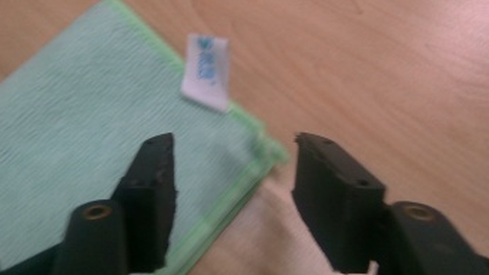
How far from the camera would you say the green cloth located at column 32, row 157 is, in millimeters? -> Roughly 145 millimeters
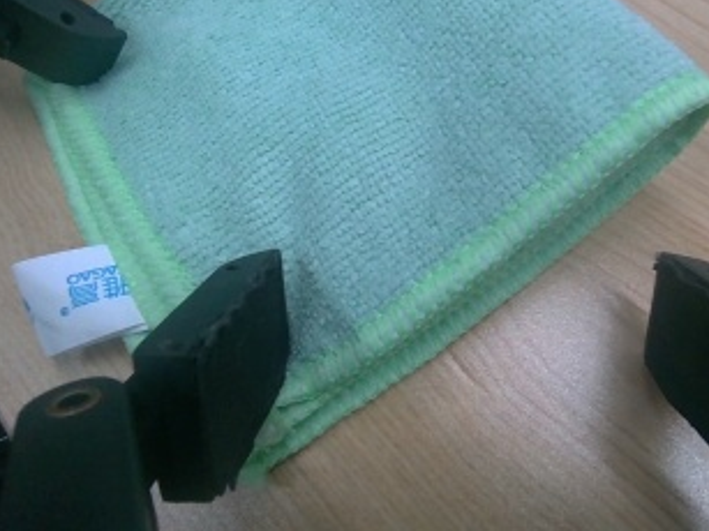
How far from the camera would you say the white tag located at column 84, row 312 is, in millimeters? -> Roughly 103 millimeters
